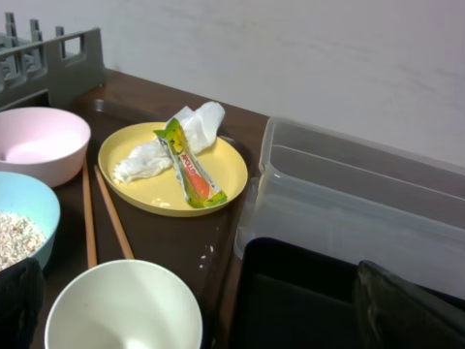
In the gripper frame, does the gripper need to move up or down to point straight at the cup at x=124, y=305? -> Down
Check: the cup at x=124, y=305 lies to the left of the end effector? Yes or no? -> Yes
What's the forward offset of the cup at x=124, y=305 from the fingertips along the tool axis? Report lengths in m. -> ~0.085 m
